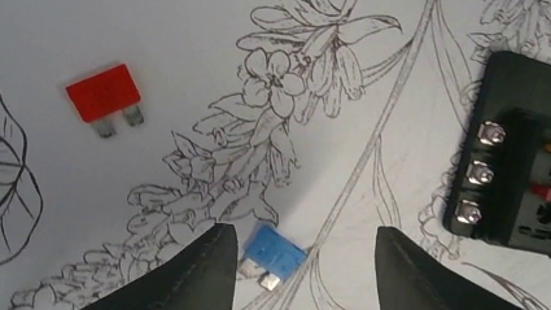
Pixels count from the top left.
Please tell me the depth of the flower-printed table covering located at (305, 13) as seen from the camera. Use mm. Depth: 168 millimeters.
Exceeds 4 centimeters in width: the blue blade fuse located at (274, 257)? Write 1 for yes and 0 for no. 0
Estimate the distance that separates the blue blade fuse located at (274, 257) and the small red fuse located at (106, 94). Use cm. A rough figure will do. Somewhere around 8 centimeters.
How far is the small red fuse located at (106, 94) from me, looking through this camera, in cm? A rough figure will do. 15 centimeters, roughly.
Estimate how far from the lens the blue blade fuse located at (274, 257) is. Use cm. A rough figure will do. The depth is 18 centimeters.
